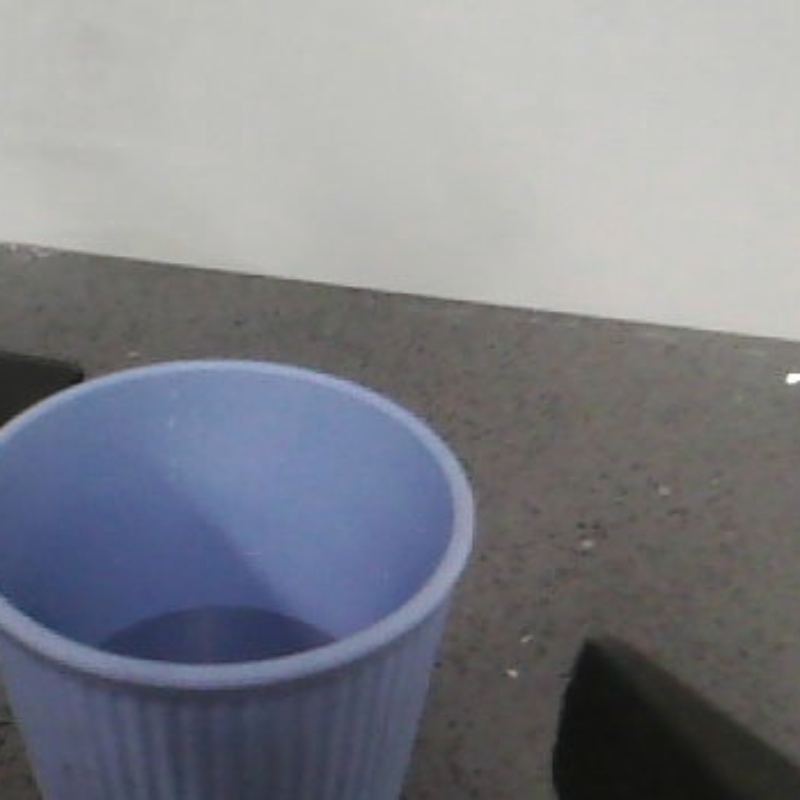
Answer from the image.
Prompt: What forward distance along the gripper's axis separates the fingertips from the cup?
Response: 3.1 centimeters

Prompt: How far to the side of the end effector does the cup lie?
Response: 0.7 centimeters to the left

